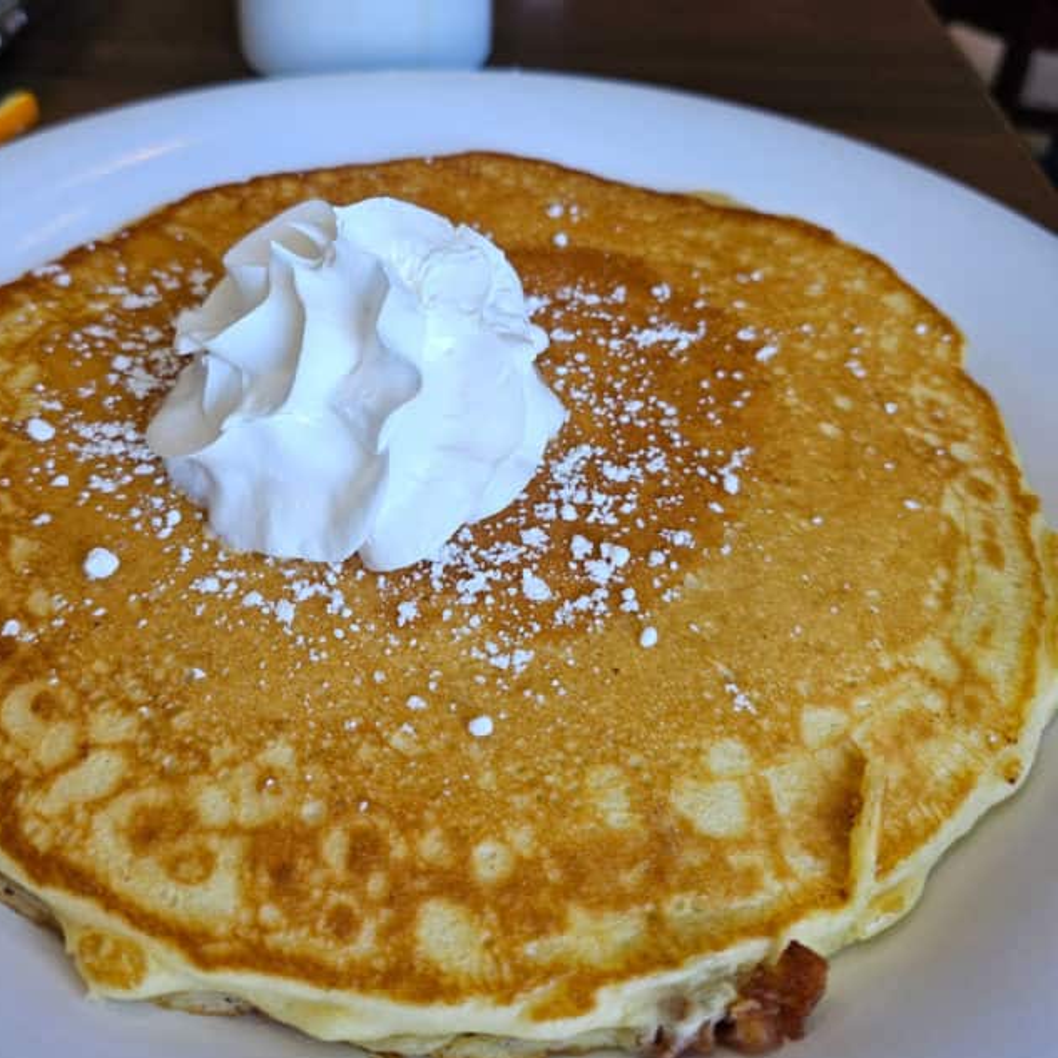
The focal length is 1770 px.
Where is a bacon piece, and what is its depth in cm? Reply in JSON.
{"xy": [776, 1002], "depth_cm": 23.0}
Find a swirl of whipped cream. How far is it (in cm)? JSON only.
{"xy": [358, 385], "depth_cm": 26.2}
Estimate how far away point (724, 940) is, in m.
0.230
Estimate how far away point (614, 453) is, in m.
0.281
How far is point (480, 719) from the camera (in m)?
0.245
